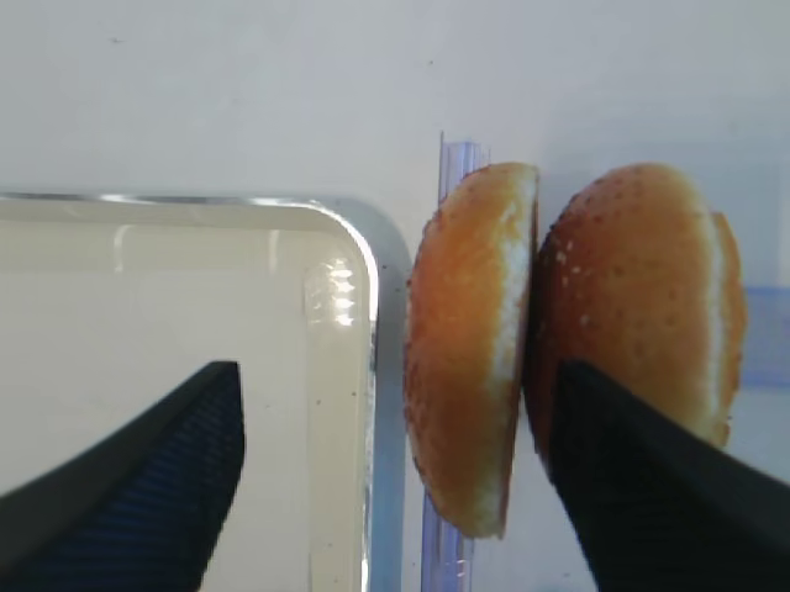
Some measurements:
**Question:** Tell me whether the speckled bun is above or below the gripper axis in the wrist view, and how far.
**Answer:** Nudge it 19mm up.

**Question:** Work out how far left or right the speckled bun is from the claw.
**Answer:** Something like 49mm right.

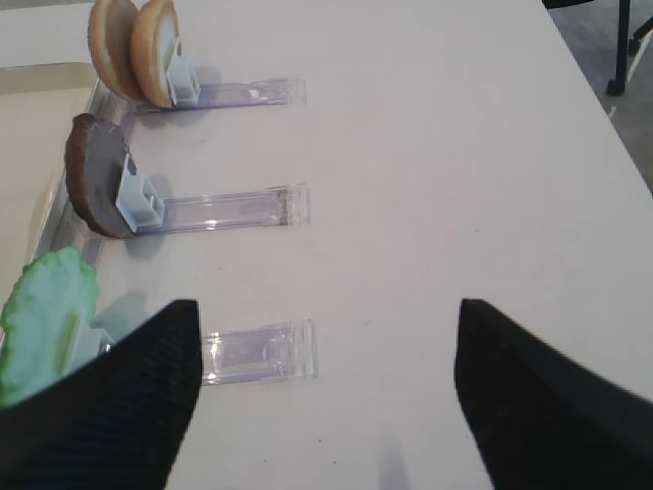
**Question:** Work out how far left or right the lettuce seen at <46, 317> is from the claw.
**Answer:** Something like 154mm left.

